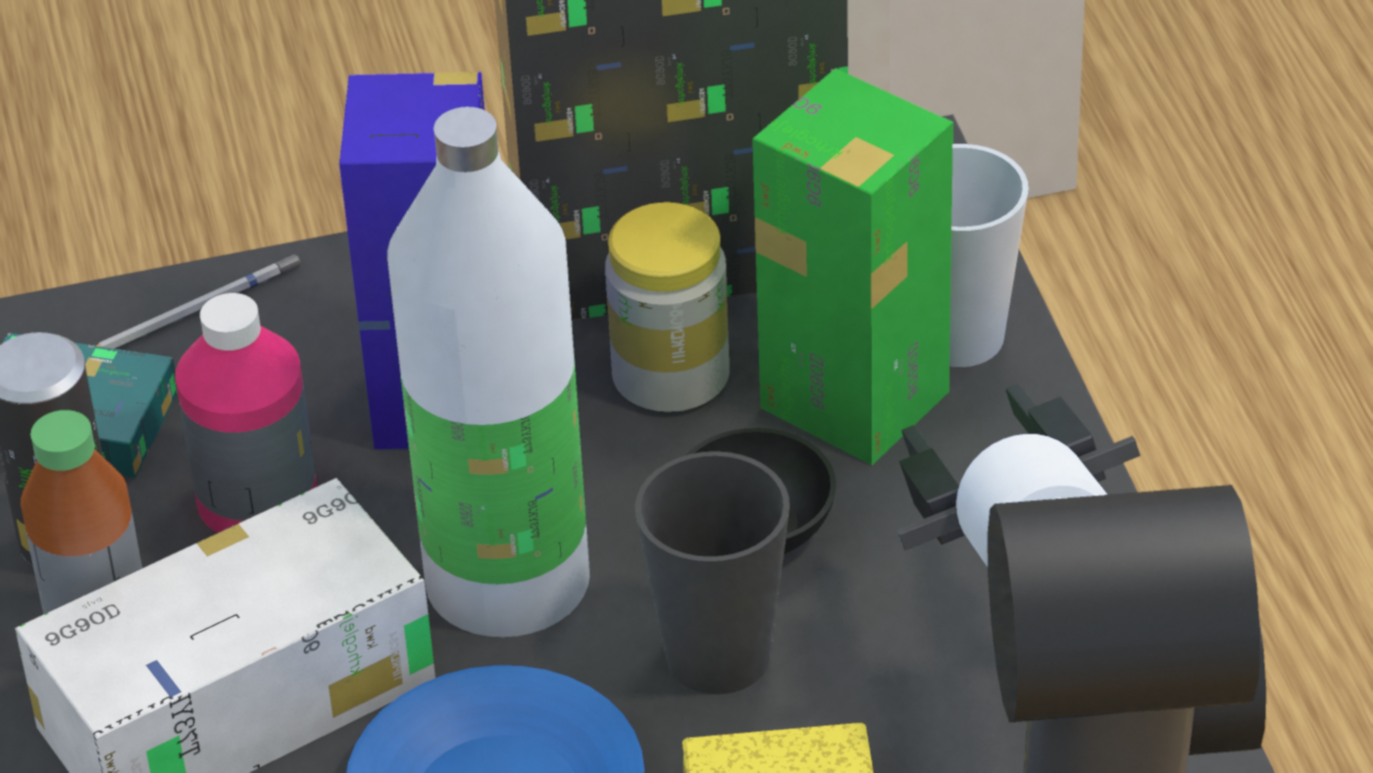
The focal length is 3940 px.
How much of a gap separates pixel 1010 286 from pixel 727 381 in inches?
6.58

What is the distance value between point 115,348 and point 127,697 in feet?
1.14

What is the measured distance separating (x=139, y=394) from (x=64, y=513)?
0.20 m

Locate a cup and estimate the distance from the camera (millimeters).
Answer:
(714, 565), 1958 millimeters

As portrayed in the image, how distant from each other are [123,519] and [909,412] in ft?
1.46

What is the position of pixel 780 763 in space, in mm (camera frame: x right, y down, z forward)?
(47, 188, 1961)

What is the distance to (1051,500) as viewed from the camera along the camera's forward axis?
4.882ft

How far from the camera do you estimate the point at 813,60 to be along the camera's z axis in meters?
2.16

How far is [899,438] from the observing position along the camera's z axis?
217.2 centimetres

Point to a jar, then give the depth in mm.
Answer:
(667,307), 2134 mm

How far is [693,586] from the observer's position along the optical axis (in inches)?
77.68

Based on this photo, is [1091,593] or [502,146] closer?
[1091,593]

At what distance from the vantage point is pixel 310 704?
2.01 meters

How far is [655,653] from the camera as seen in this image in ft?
6.77

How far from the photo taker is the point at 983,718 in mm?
2022

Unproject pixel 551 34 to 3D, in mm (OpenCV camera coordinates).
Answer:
(-72, -188, 2110)

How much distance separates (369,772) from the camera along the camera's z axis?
78.24 inches

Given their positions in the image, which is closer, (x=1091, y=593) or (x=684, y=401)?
(x=1091, y=593)
